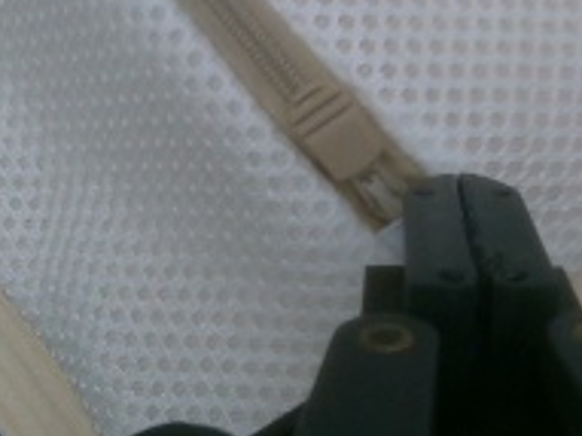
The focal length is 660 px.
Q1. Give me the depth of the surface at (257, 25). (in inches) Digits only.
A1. 4.2

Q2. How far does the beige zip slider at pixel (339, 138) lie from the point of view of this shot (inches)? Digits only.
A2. 4.0

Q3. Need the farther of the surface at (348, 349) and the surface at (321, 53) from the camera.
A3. surface at (321, 53)

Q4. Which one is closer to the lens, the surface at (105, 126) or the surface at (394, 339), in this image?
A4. surface at (394, 339)

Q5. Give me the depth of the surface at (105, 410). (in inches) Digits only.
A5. 4.7

